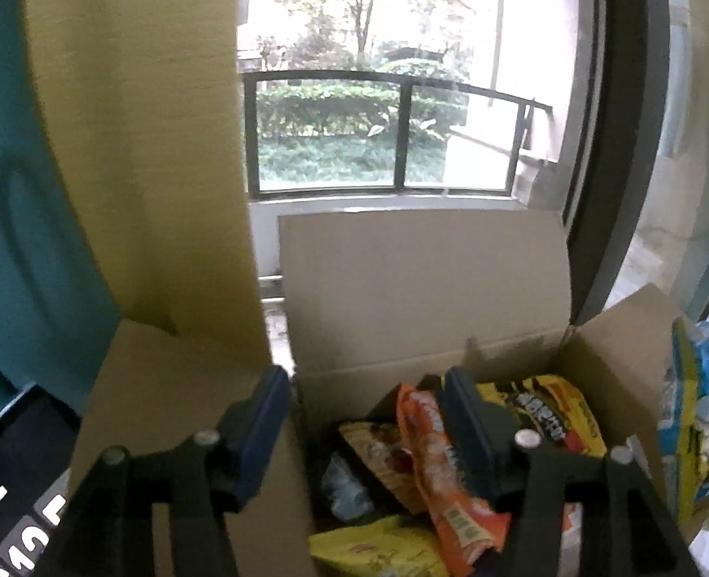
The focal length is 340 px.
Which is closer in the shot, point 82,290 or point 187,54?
point 187,54

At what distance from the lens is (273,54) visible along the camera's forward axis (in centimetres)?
117.8

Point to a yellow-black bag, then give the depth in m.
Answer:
[557,418], 0.210 m

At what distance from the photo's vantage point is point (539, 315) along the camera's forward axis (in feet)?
0.876

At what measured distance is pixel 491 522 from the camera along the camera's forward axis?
14.9cm

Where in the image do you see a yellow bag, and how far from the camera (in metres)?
(383, 571), 0.124 metres

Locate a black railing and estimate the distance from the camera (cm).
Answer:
(399,133), 154.6 cm

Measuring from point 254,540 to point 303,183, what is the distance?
5.362 feet

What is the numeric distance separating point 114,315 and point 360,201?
1.573 meters

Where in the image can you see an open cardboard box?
(421, 286)

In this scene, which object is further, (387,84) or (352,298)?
(387,84)

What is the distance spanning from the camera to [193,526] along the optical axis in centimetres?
4.7

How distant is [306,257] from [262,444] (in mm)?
156

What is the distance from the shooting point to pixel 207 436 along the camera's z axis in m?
0.075

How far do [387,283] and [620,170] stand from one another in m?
0.250

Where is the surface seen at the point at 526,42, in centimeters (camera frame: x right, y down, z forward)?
(100.7, -145.9, 139.0)

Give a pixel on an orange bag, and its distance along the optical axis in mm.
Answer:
(437, 478), 174 mm

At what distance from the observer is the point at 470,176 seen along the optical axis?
188.0 cm

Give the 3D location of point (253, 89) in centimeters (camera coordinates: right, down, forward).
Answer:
(-45.5, -88.5, 125.9)

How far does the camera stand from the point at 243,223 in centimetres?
14.0

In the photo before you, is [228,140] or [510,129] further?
[510,129]

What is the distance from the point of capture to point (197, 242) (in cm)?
13.6
